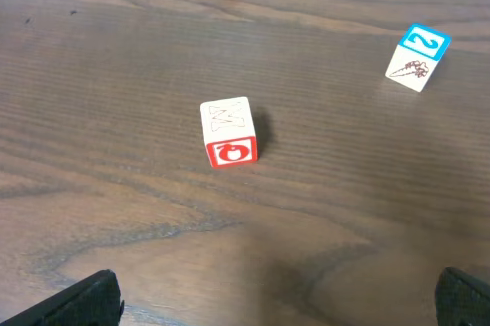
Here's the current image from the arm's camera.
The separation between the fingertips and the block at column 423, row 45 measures 206 mm.
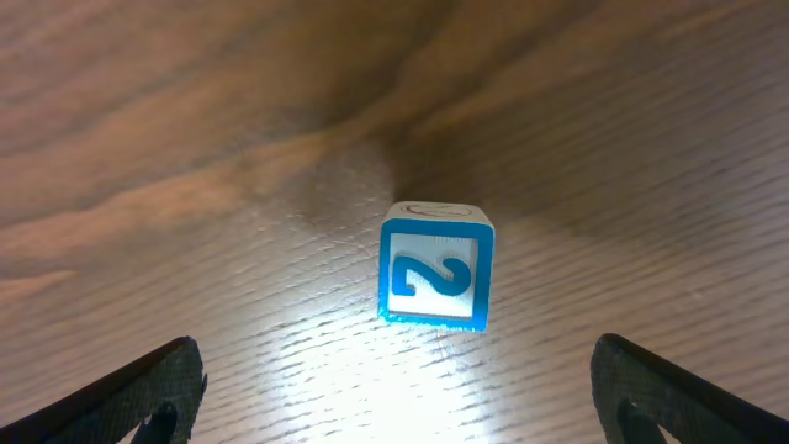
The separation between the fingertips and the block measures 34 mm.
